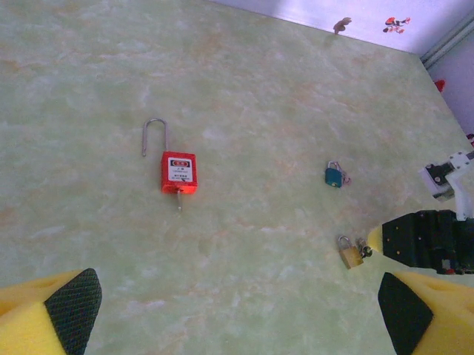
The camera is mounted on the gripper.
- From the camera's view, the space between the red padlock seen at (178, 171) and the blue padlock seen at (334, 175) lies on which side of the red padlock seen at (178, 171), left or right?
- right
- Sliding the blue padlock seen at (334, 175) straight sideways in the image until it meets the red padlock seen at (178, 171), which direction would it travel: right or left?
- left
